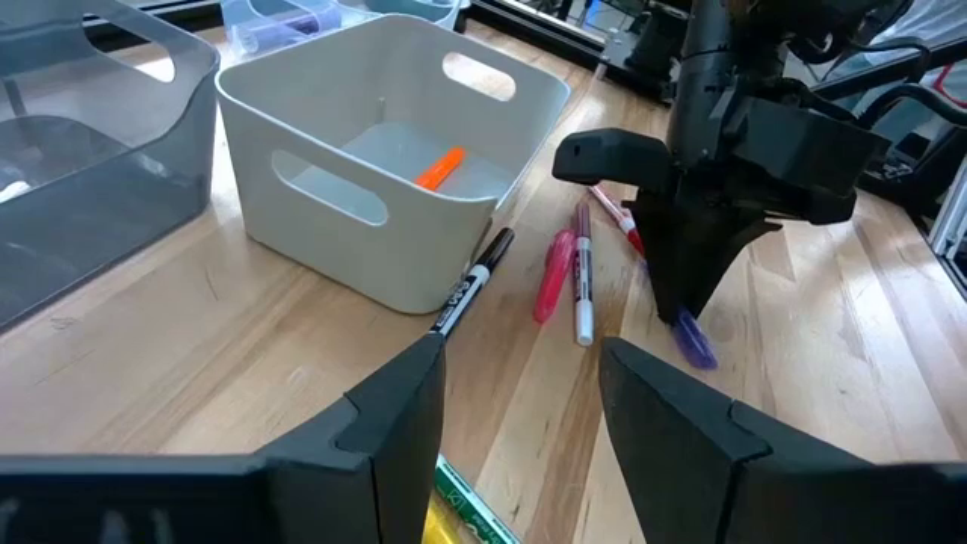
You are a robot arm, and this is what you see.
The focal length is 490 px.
What lateral offset do the fingertips have to make up to be aligned with the white marker at (x=582, y=287) in cm?
5.1 centimeters to the right.
Along the approach axis only, how far from the fingertips to the black marker at (x=472, y=283) in cm?
About 17.4 centimeters.
how far is the pink marker at (x=552, y=278) away from the gripper tips
(in cm)
About 21.7 centimeters.
Which way is the black marker at (x=472, y=283) from the fingertips, left or right, and how far in cm?
2.0 centimeters to the left.
How far ahead along the tool axis is the white marker at (x=582, y=287) from the TCP in cm?
About 20.2 centimeters.
